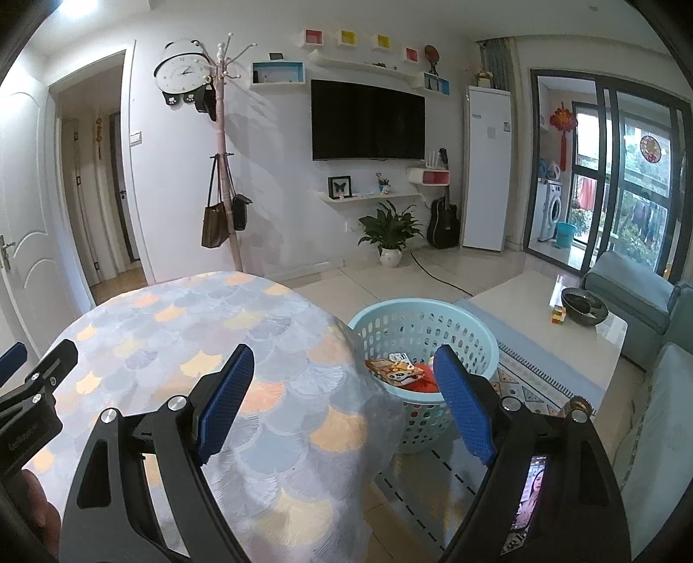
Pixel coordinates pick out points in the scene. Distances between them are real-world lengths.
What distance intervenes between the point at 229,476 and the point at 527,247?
3.339 metres

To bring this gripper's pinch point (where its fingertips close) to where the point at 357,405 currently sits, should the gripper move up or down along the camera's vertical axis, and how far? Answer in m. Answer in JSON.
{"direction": "down", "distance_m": 0.080}

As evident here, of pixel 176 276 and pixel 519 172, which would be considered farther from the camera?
pixel 519 172

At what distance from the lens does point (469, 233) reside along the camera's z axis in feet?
8.195

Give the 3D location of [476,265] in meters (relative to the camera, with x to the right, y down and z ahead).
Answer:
(1.196, -0.151, 2.239)

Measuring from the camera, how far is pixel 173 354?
28.2 cm

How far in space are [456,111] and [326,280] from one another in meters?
2.163

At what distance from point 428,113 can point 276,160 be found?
4.842 ft

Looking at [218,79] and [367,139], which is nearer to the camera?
[218,79]

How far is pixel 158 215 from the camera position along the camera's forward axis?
1.416 metres

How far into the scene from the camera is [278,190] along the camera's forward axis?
5.814ft

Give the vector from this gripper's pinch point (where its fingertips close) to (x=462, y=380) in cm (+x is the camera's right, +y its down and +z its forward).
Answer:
(4.1, -0.1, -4.4)

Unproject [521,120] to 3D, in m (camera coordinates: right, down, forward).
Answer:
(1.863, -1.710, 1.980)

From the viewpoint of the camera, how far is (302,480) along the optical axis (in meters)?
0.161

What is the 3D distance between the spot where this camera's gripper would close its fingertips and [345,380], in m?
0.144

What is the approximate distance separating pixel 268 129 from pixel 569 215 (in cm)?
410.3

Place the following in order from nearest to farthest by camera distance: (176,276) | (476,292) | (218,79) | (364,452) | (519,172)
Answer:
(364,452) < (218,79) < (176,276) < (476,292) < (519,172)

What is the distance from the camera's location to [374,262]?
232.5cm

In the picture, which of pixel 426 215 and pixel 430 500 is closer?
pixel 430 500

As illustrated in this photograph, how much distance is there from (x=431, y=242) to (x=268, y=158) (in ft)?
5.661

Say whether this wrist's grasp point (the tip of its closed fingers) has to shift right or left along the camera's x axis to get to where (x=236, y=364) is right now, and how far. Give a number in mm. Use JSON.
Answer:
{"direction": "left", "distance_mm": 42}

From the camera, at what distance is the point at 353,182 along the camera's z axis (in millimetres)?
2004

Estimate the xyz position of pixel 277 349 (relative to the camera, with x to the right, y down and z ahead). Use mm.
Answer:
(-80, 78, 295)

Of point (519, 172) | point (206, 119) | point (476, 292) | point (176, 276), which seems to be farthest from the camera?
point (519, 172)

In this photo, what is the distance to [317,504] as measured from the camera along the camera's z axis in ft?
0.469

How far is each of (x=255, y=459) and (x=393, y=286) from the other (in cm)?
181.5

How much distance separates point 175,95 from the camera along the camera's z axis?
1126 mm
